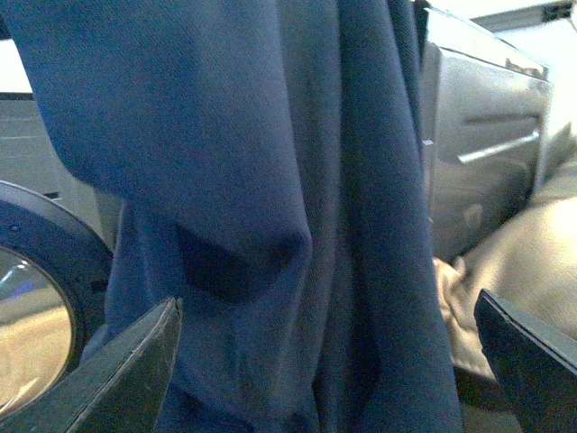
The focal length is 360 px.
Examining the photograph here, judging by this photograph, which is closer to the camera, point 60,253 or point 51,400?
point 51,400

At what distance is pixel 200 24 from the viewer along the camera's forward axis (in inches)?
3.94

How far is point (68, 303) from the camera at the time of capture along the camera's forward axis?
51.1cm

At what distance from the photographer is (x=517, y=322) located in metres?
0.083

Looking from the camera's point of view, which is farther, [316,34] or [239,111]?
[316,34]

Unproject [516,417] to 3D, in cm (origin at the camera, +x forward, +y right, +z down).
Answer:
(8.0, 5.1, 4.4)

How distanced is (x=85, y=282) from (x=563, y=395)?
556mm

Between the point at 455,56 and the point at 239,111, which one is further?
the point at 455,56

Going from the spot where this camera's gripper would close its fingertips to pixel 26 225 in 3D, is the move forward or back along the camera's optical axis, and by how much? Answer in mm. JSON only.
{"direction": "forward", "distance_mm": 353}

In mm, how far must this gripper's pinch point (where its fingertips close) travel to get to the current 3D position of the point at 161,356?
42

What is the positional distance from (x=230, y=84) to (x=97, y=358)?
3.00 inches

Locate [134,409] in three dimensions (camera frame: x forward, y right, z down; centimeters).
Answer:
(7.6, -3.3, 4.0)

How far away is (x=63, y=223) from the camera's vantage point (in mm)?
473

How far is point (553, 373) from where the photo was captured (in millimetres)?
71

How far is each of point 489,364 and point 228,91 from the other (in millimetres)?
99

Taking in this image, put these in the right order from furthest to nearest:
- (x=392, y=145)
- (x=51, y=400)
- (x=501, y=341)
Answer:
(x=392, y=145), (x=501, y=341), (x=51, y=400)

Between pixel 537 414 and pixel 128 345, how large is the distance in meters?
0.087

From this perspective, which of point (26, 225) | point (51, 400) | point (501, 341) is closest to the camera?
point (51, 400)

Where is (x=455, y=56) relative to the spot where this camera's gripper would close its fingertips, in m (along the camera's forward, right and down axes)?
(0.190, 0.128, -0.157)

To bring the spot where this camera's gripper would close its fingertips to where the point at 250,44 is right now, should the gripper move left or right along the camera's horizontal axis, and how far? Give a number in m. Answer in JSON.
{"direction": "left", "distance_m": 0.019}

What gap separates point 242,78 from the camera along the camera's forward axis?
0.102 meters

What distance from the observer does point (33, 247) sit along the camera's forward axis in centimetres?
46.3

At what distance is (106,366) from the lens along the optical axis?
71 mm

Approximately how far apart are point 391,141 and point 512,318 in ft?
0.250

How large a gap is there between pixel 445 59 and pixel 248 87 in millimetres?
239

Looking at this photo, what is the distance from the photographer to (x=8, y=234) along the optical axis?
17.72 inches

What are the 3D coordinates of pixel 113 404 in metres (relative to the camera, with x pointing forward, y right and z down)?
(0.069, -0.034, 0.035)
